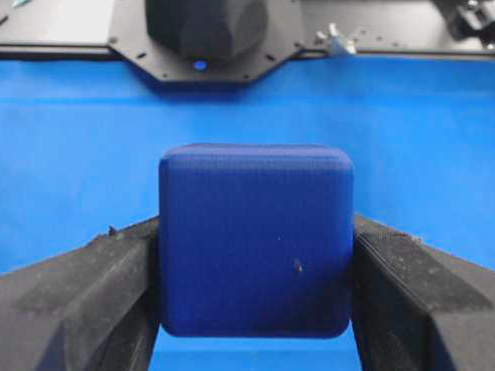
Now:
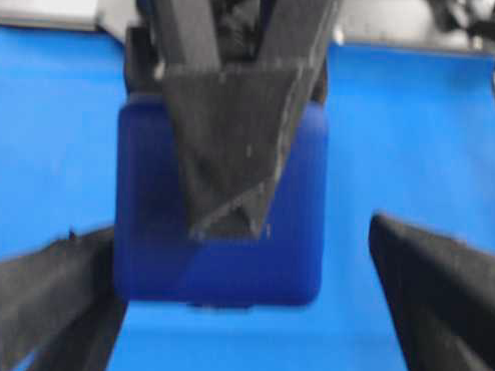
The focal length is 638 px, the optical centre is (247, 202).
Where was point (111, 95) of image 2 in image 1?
[128, 119]
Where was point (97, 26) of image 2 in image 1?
[111, 48]
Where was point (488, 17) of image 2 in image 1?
out of view
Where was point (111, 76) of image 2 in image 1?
[128, 99]
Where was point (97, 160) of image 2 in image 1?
[116, 185]
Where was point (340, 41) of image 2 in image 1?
[352, 53]
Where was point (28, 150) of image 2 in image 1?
[48, 178]
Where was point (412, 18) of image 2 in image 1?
[424, 27]
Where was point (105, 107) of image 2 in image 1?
[122, 131]
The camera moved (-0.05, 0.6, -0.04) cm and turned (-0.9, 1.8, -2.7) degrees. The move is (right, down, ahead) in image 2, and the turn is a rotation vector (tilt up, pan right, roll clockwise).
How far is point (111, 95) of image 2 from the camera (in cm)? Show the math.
Match in image 1: (128, 119)
Lens distortion: small
Without the rotation = (128, 119) rotated by (0.9, -1.8, 2.7) degrees = (111, 102)
Parallax in y = 102 - 95 = 7 px, too small to triangulate
Depth by eye ≈ 59.2 cm
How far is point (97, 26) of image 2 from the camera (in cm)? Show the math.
Match in image 1: (111, 48)
Lens distortion: small
Without the rotation = (111, 48) rotated by (0.9, -1.8, 2.7) degrees = (97, 29)
Parallax in y = 29 - 26 = 3 px, too small to triangulate
Depth by eye ≈ 62.7 cm
